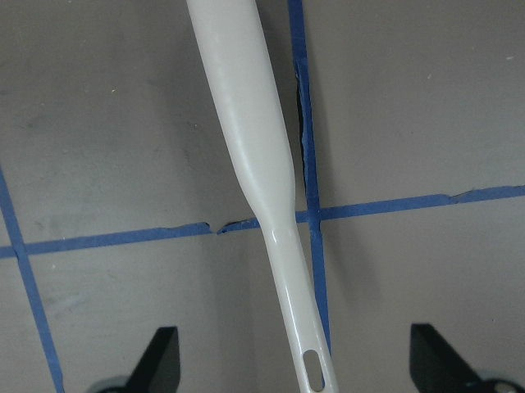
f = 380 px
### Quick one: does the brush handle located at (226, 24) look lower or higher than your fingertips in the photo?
Higher.

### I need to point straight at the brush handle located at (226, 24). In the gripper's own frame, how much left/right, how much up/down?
Left by 34 millimeters and up by 152 millimeters.

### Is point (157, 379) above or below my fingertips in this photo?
Below.

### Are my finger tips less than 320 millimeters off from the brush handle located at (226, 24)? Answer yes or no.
Yes.

